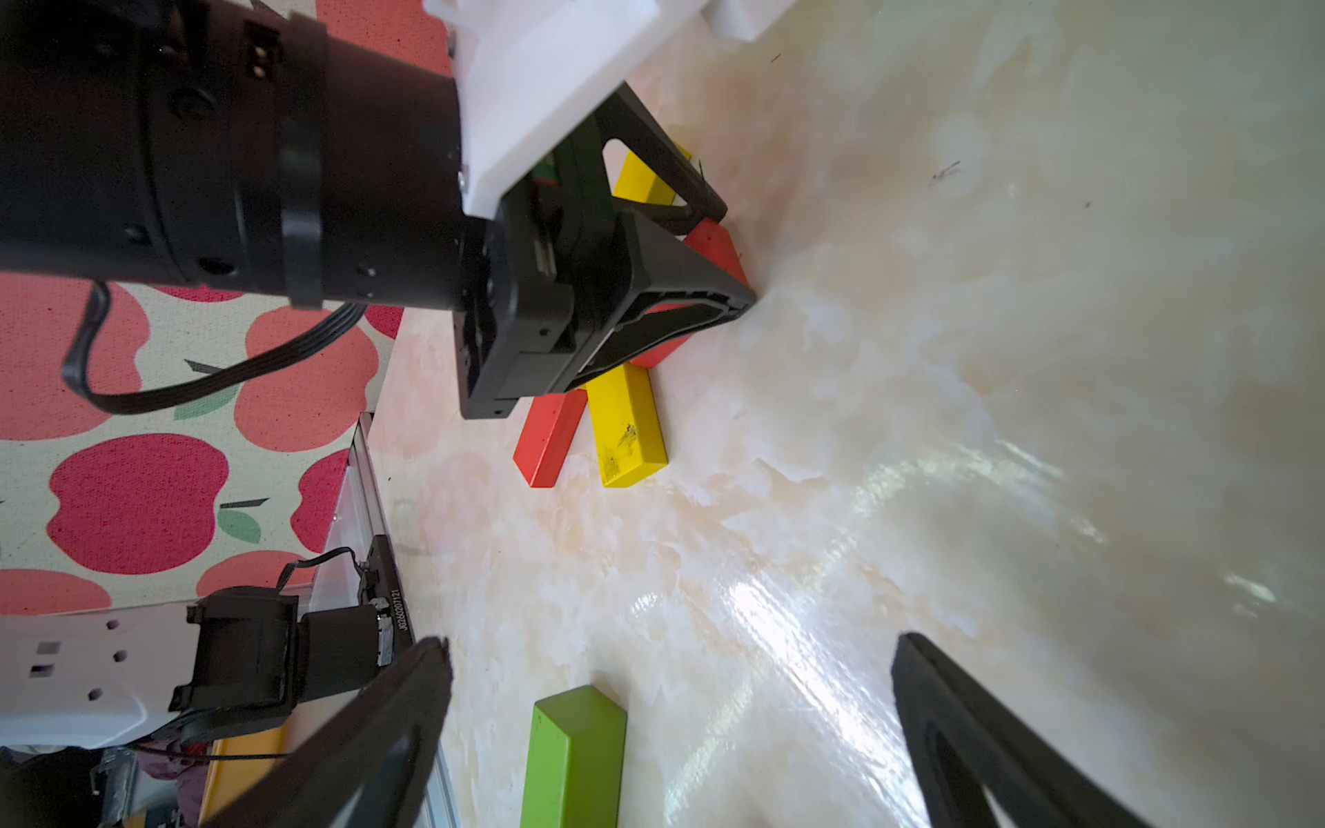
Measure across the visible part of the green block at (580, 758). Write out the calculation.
Actual size ~ 3.9 cm
Edge pixels: (528, 753), (622, 763)
Size in pixels = sqrt((622 - 528)**2 + (763 - 753)**2) = 95 px
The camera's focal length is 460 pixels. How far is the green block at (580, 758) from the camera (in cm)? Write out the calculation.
Distance = focal length * actual size / size in pixels = 460 * 3.9 / 95 = 18.9 cm
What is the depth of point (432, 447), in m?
0.41
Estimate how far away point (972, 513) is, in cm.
12.5
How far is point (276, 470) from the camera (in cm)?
59.3
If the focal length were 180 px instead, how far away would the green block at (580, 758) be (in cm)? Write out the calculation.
Distance = focal length * actual size / size in pixels = 180 * 3.9 / 95 = 7.4 cm
